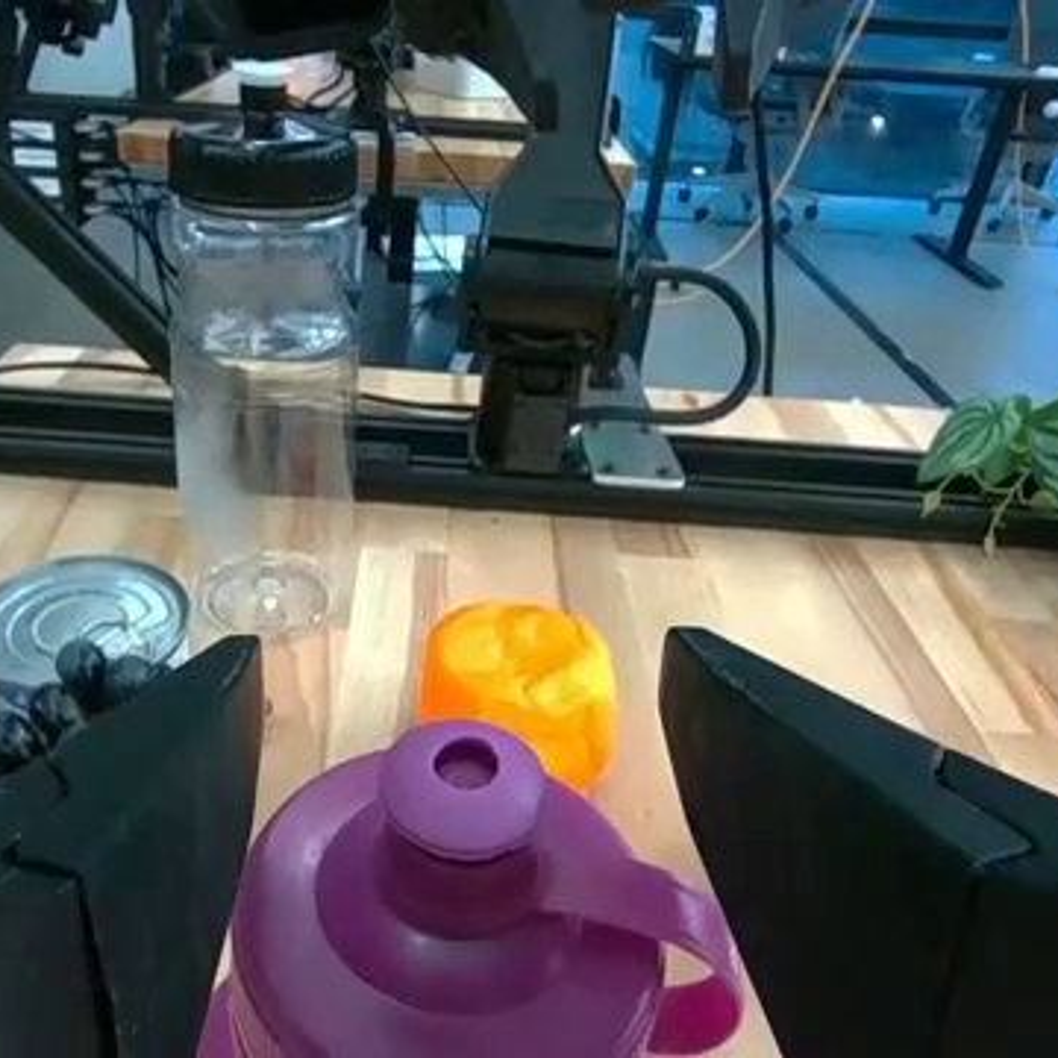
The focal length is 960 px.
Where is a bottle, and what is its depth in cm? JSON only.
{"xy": [263, 171], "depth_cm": 31.9}
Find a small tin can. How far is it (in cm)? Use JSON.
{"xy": [113, 601], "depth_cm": 38.4}
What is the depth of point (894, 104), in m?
4.098
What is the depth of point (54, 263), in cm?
47.0
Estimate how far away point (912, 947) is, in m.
0.064
